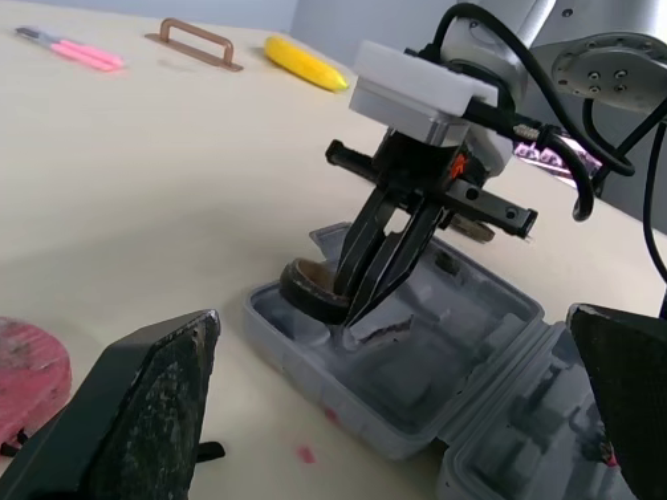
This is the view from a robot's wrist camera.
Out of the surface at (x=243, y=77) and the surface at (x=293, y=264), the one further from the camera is the surface at (x=243, y=77).
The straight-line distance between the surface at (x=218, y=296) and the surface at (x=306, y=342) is 6.1 centimeters.
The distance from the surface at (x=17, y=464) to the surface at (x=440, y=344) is 26.1 centimeters.
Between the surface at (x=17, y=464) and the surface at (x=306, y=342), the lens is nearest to the surface at (x=17, y=464).
